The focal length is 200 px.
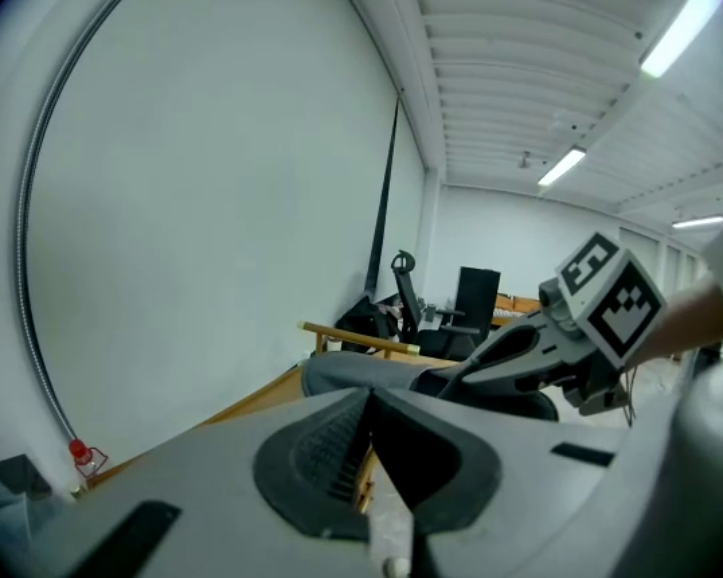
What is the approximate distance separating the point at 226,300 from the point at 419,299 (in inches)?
106.44

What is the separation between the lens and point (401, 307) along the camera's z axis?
6.838 feet

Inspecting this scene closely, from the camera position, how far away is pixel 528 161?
2.020 metres

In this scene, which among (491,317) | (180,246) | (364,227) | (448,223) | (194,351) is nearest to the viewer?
(180,246)

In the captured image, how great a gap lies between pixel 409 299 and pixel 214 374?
117.6 centimetres

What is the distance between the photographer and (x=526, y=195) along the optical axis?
3175 mm

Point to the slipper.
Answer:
[344, 374]

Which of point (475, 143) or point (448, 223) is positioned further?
point (448, 223)

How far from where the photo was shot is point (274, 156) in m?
0.579

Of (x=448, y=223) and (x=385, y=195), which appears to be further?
(x=448, y=223)

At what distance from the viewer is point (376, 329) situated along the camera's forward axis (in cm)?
112.6

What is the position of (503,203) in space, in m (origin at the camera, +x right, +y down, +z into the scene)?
(2.858, -1.722, 3.371)

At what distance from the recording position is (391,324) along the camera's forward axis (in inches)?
50.68

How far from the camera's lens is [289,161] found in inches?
25.45

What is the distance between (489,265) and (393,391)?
14.167 feet

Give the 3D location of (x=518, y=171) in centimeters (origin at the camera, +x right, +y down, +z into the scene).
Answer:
(281.0, -211.6, 274.8)

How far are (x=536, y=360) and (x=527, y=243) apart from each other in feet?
14.791

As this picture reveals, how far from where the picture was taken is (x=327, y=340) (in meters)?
1.111
